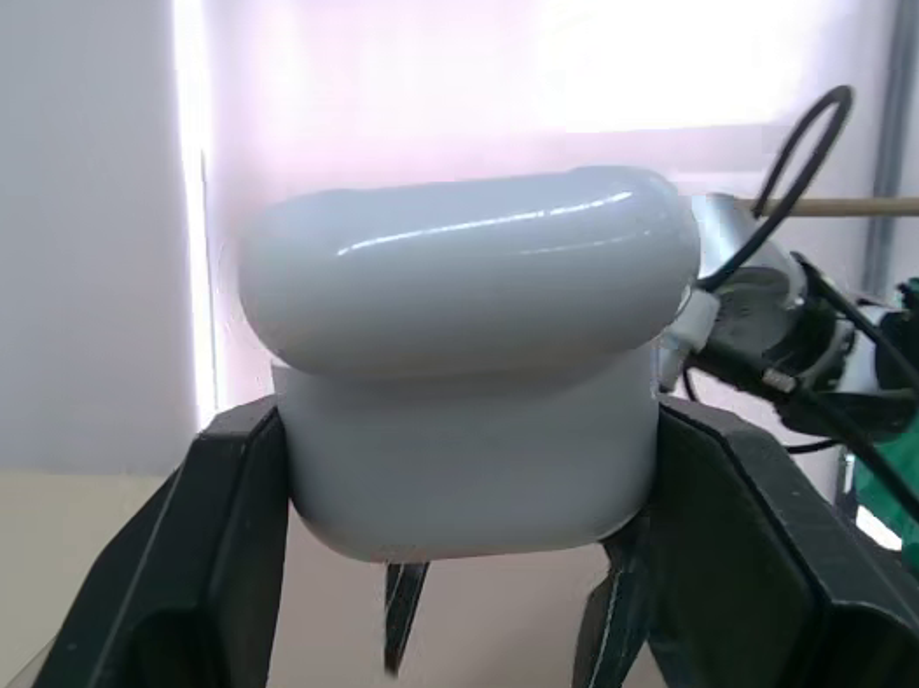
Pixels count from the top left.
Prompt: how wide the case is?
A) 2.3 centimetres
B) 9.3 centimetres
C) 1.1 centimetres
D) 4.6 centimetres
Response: D

